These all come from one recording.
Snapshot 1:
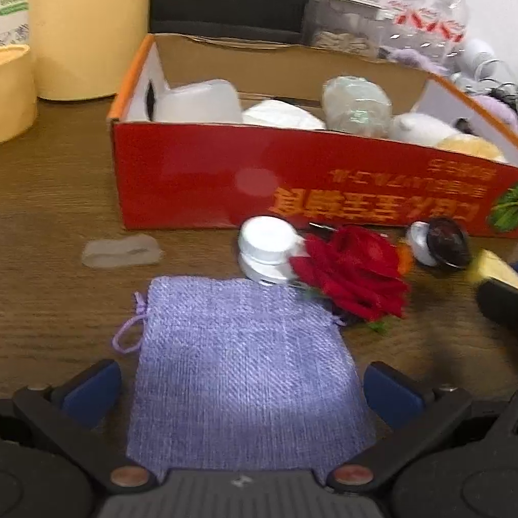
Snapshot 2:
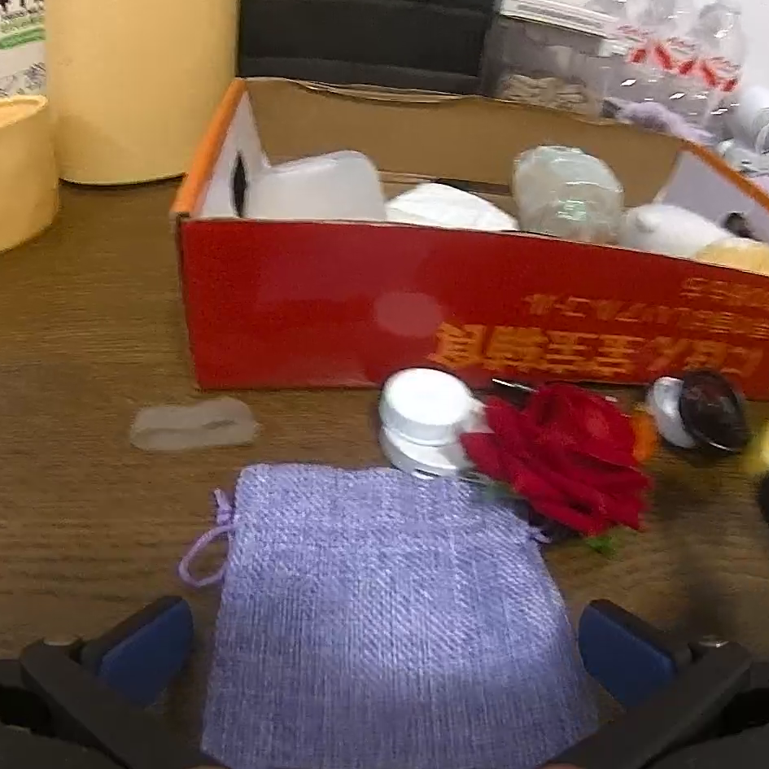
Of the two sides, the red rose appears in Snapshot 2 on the right.
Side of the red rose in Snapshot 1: right.
